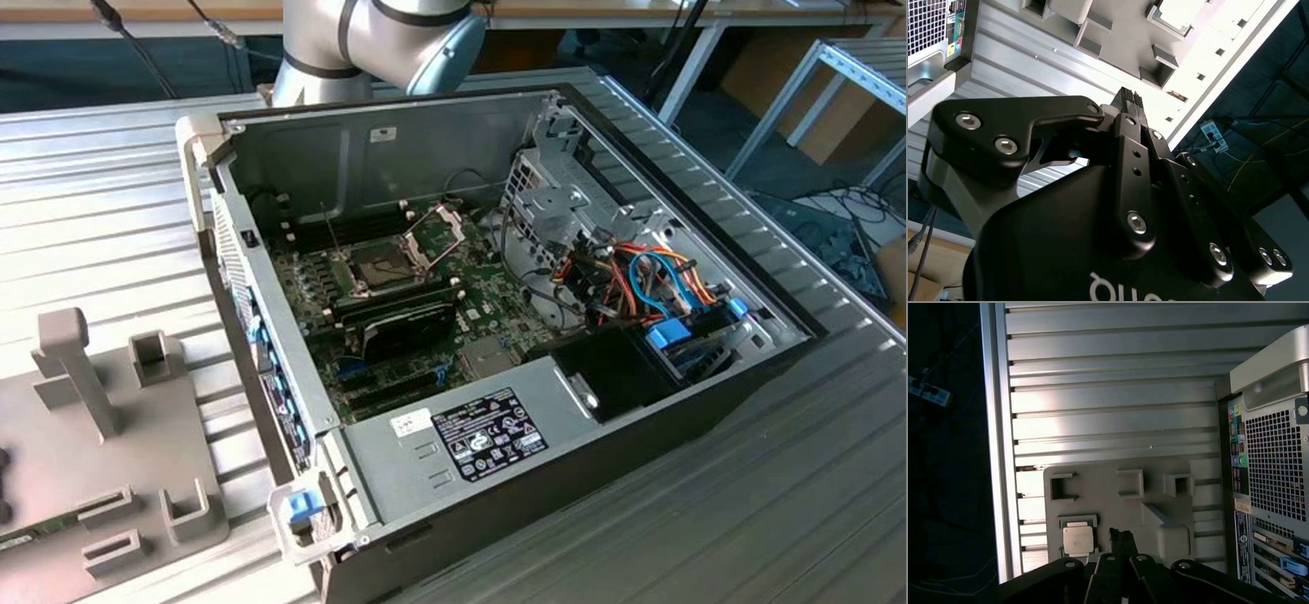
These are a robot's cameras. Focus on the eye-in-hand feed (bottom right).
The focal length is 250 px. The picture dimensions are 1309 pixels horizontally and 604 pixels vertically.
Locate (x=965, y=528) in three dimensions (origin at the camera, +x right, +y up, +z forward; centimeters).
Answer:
(-68.6, -33.9, 118.9)

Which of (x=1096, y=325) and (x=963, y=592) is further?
(x=963, y=592)

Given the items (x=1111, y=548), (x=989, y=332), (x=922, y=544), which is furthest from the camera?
(x=922, y=544)

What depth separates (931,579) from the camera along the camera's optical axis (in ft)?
3.91

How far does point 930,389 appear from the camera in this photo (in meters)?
1.19

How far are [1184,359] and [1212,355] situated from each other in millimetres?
43

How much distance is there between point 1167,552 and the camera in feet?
0.75

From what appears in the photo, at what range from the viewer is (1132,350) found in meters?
0.37

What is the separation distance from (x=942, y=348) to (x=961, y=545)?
964 millimetres

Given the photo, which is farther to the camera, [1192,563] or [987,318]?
[987,318]

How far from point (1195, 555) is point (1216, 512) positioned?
7.3 centimetres

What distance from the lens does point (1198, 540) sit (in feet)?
1.23

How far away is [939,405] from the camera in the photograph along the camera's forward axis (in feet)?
3.90

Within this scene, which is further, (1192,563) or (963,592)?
(963,592)

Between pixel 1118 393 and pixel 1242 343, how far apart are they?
20.7cm

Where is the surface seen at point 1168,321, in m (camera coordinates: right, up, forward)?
(0.093, 0.208, 0.374)

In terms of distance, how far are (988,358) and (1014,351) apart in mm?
41

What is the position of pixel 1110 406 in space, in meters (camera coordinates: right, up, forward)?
(0.004, 0.077, 0.374)

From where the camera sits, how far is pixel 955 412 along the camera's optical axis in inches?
46.95

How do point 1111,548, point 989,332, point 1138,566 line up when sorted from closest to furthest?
point 1138,566, point 1111,548, point 989,332

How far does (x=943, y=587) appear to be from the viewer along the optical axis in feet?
3.92

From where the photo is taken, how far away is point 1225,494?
36.1 cm

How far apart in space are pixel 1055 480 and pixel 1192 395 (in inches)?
9.48
